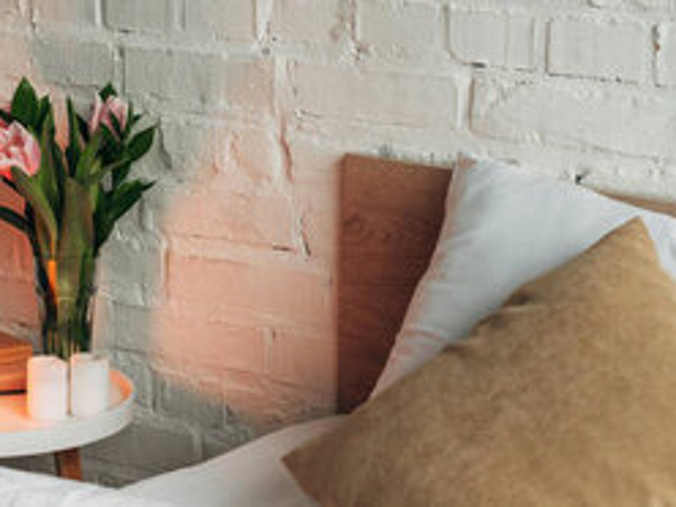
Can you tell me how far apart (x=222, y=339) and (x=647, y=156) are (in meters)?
0.63

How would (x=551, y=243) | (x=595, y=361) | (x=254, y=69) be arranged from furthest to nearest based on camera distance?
(x=254, y=69) → (x=551, y=243) → (x=595, y=361)

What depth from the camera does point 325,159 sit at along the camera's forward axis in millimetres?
2056

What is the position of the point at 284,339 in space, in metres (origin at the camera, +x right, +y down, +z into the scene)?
(-0.07, 0.11, 2.14)

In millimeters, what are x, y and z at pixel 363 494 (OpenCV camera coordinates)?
(23, 216, 1496)

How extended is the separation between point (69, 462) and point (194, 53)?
0.55 metres

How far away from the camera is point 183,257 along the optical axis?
7.19 feet

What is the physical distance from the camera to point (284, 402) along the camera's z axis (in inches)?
85.2

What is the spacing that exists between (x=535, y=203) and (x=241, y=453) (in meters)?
0.45

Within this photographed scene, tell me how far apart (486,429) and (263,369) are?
75 centimetres

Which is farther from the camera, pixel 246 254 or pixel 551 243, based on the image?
pixel 246 254

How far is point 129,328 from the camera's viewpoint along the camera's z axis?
2265mm

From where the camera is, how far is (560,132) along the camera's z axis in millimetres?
1900

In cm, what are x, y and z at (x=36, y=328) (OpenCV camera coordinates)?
(-43, 11, 232)

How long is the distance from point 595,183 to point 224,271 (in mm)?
522

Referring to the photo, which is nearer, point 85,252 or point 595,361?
point 595,361

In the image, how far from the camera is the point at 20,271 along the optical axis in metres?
2.31

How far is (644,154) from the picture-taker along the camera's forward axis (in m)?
1.86

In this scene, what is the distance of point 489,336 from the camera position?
1.58 m

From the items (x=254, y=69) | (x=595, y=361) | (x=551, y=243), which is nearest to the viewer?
(x=595, y=361)

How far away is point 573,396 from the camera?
1.46 m

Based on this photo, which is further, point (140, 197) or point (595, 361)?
point (140, 197)

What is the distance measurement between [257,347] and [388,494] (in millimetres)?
721
